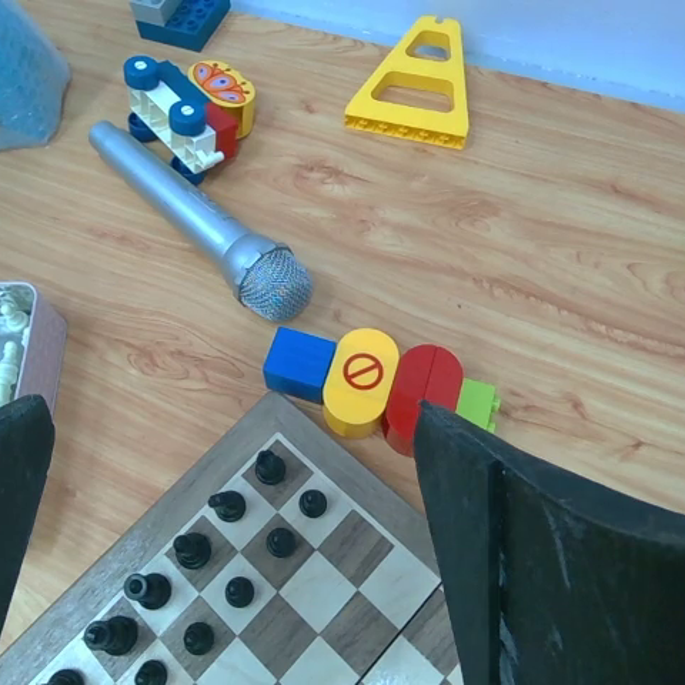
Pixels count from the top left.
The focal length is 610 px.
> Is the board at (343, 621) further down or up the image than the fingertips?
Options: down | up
down
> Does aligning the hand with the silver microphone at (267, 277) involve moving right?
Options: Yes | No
Yes
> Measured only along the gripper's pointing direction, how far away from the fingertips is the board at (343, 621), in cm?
0.9 cm
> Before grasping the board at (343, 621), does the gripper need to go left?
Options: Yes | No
No
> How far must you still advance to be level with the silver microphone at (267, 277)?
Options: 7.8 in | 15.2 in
7.8 in
